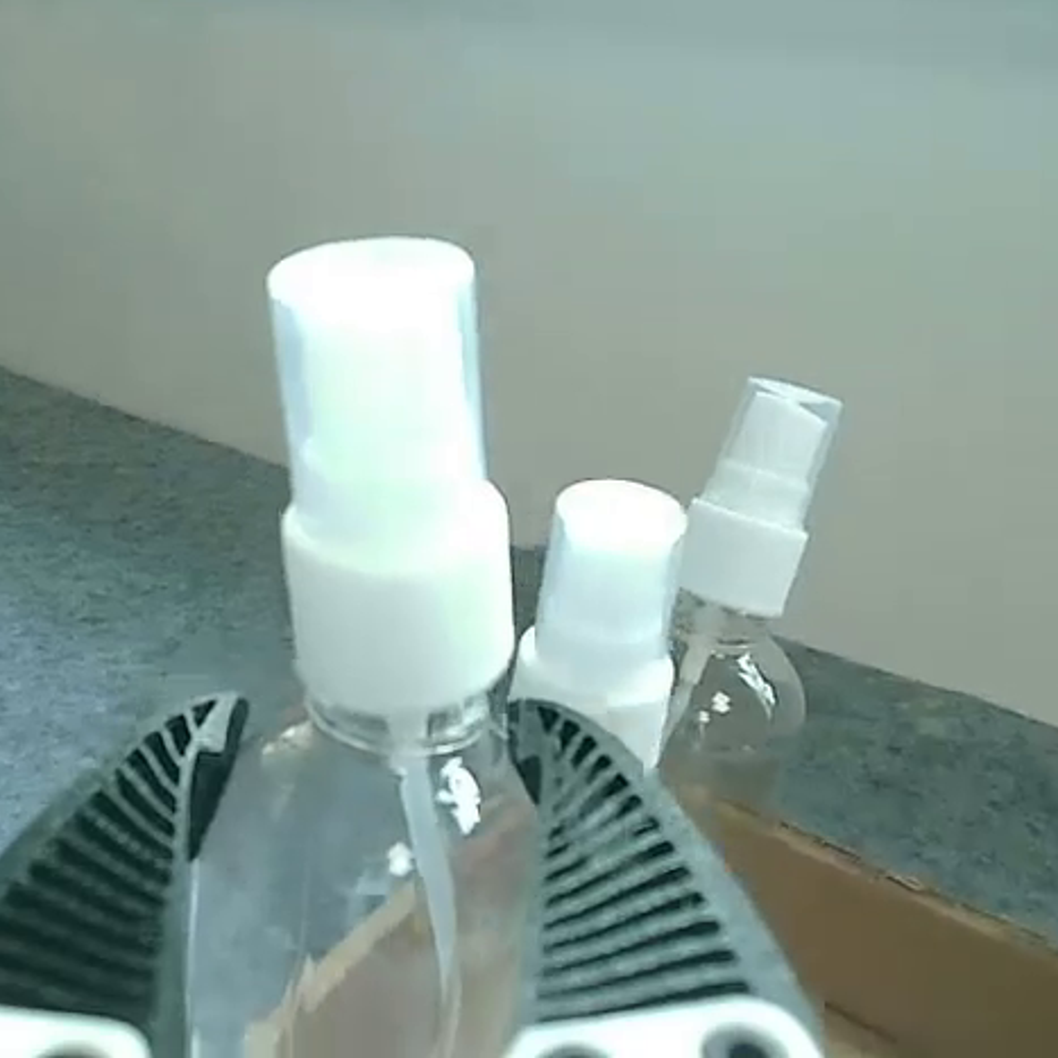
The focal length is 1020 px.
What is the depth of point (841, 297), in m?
0.339
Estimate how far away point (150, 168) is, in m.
0.487
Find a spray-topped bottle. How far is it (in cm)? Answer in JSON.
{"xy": [739, 705], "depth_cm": 19.2}
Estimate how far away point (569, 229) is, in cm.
38.4
